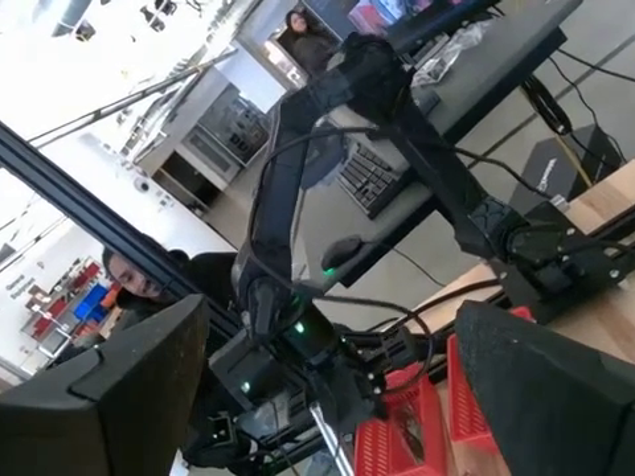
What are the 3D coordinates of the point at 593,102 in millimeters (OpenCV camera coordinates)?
(1433, -706, 2311)

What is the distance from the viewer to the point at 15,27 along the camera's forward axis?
3.12 metres

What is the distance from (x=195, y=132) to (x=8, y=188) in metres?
1.85

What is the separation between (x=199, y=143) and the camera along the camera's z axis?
176.74 inches

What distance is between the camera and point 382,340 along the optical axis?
0.53m

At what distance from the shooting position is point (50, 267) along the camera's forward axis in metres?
4.23

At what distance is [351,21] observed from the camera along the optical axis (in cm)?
114.9

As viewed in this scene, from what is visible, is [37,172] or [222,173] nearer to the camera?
[37,172]

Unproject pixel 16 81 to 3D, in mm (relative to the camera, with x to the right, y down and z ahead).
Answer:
(-2408, -1256, 3267)

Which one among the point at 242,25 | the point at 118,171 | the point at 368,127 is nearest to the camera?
the point at 368,127

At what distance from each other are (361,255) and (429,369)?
1.230ft

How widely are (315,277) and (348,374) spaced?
22.81 inches

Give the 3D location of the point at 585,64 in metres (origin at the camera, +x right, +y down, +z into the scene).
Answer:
(1.584, -1.031, 2.628)

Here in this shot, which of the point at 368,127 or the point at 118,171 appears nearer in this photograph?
the point at 368,127

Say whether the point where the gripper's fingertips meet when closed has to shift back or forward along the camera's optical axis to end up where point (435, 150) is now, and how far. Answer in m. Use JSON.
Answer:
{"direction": "forward", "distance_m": 0.375}

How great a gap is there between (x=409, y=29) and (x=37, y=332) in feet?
15.66

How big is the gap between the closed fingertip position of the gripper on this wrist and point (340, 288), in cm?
88.8

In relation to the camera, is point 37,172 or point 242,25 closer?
point 37,172

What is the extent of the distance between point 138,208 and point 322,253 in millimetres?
3260

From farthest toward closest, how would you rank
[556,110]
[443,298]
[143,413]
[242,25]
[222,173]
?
[222,173], [242,25], [556,110], [443,298], [143,413]

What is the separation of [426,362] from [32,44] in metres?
3.97

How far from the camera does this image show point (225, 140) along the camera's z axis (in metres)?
4.54

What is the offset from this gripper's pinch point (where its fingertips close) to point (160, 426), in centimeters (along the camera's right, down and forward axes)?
(-3.3, 1.6, -3.2)

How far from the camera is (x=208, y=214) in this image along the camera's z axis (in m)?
4.64

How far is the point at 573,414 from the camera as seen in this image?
0.229ft

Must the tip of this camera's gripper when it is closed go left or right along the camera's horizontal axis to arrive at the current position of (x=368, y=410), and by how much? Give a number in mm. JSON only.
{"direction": "right", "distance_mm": 50}

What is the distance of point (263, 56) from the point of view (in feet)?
14.24
